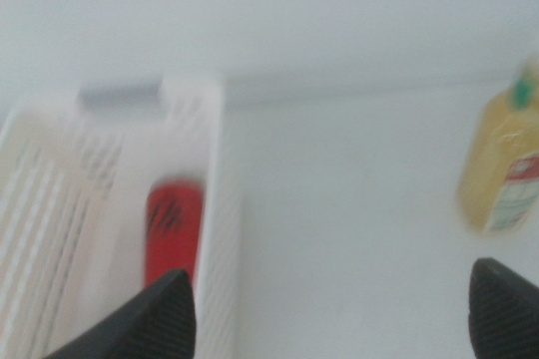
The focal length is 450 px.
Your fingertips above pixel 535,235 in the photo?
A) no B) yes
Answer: A
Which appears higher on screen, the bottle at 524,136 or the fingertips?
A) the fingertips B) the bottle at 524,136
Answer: B
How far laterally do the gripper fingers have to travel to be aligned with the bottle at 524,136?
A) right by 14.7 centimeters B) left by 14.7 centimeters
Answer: A
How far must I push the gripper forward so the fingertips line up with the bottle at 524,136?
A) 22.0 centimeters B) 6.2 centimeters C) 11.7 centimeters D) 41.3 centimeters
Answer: A
